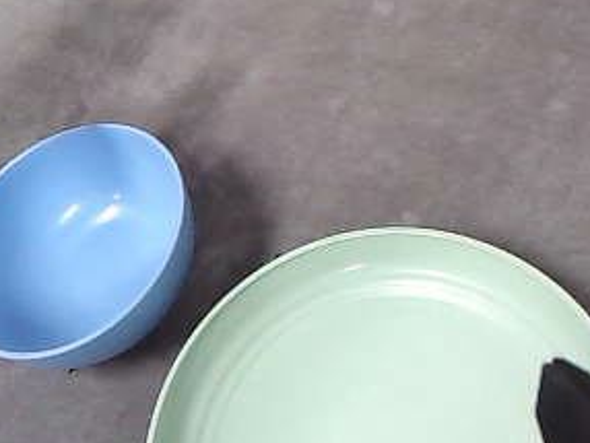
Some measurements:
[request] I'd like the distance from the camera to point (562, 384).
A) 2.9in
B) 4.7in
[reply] B
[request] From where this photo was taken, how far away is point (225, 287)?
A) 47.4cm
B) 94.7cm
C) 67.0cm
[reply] A
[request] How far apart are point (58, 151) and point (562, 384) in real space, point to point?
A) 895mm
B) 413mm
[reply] B
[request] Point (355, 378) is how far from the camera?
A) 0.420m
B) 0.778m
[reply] A
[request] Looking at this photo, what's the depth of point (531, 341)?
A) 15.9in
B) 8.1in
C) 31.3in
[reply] A
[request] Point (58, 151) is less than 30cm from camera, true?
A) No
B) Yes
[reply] A
